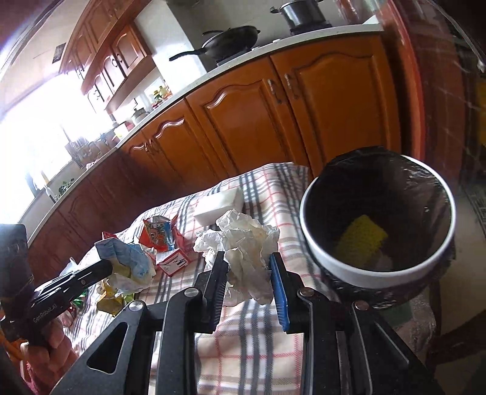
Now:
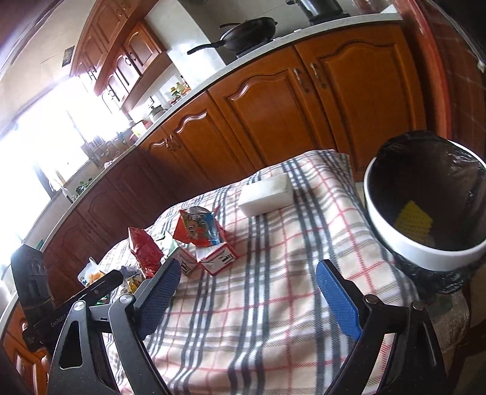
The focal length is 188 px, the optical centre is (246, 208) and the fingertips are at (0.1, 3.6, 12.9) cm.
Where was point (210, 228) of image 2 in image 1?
[168, 236]
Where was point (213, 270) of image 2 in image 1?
[170, 272]
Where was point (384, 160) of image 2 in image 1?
[329, 177]
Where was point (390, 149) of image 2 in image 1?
[337, 166]
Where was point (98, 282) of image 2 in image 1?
[84, 273]
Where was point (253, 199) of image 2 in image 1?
[206, 211]
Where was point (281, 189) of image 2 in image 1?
[229, 203]
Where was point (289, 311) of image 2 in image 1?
[223, 310]
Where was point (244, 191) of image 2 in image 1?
[200, 203]
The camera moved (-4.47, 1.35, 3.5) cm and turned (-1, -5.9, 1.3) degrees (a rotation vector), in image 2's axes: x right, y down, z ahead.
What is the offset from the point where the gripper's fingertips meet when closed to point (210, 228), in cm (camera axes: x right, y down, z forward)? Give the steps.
Match in image 1: (168, 236)
Lens distortion: too large to triangulate
Depth ≈ 26.2 cm
Right of the camera = (x - centre x) · depth / focal length = (210 - 246) · 26.2 / 188 = -5.0 cm
Down from the camera = (y - centre y) · depth / focal length = (228 - 208) · 26.2 / 188 = 2.8 cm
From the fingertips = (right, down, depth) - fingertips = (-5.0, 2.8, 26.2) - (0.1, 3.6, 12.9) = (-5.1, -0.8, 13.3) cm
Between the fingers? no
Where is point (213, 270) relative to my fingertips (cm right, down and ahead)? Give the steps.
Match in image 1: (170, 272)
Lens distortion: too large to triangulate
Depth ≈ 24.1 cm
Right of the camera ≈ -4.4 cm
Down from the camera ≈ 8.3 cm
From the fingertips = (right, down, depth) - fingertips = (-4.4, 8.3, 24.1) - (0.1, 3.6, 12.9) = (-4.5, 4.7, 11.2) cm
Between the fingers? no
